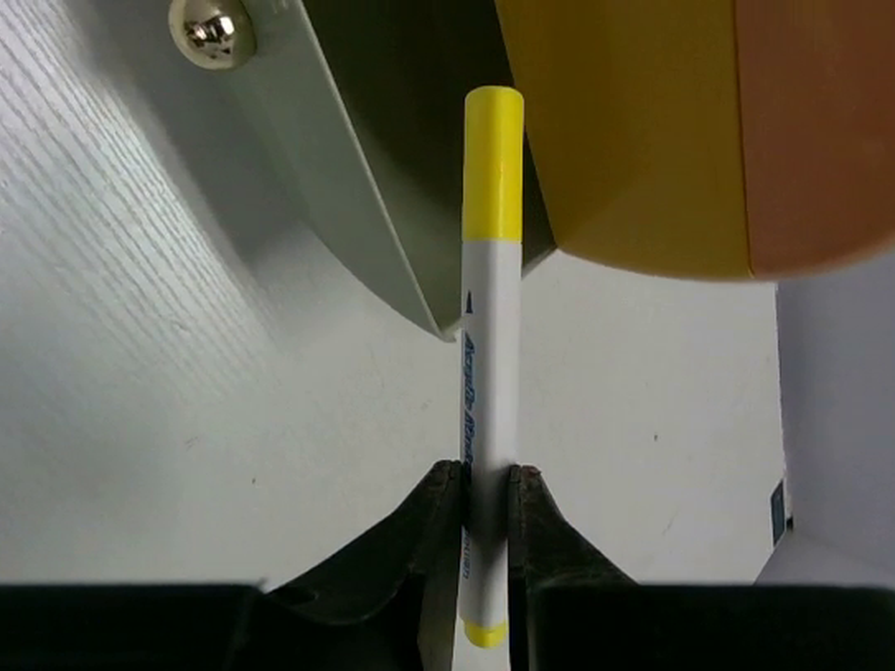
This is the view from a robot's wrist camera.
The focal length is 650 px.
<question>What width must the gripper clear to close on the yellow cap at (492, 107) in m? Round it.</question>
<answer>0.01</answer>
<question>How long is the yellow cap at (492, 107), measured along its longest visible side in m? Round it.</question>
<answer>0.03</answer>
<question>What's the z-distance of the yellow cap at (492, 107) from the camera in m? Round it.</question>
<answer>0.13</answer>
